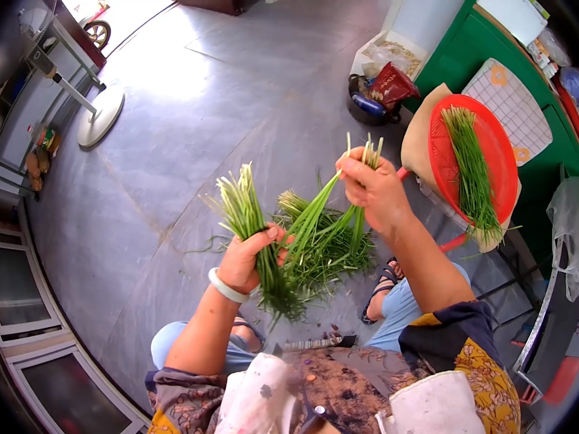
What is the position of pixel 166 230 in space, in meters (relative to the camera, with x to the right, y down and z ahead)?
(-0.470, 0.054, 0.761)

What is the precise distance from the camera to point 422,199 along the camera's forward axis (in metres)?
0.78

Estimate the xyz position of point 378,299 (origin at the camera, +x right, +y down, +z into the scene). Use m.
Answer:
(0.289, 0.270, 0.648)

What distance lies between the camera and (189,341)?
10.40 inches

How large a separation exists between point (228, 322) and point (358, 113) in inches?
33.79

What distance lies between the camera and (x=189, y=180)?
0.79m

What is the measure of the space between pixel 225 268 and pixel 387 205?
24.1cm

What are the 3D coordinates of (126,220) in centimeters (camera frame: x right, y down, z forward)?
(-69.0, 2.0, 75.9)

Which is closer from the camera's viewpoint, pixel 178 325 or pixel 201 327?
pixel 201 327

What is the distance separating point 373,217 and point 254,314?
60.0 centimetres

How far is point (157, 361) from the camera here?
0.935ft

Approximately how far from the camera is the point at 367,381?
20.8cm

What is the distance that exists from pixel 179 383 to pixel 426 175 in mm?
622

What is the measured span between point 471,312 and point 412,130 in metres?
0.46

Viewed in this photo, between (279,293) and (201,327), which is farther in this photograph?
(279,293)

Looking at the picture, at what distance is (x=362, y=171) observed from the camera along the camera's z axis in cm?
25.8

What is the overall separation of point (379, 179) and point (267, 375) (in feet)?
0.87

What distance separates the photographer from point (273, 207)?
0.79 metres

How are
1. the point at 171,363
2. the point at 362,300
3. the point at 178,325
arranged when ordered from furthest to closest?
the point at 362,300 > the point at 178,325 > the point at 171,363

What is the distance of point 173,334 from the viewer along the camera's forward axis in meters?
0.33

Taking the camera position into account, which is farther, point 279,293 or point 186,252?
point 186,252

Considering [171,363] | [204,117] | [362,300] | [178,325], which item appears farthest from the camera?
[204,117]

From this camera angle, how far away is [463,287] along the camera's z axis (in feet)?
0.79
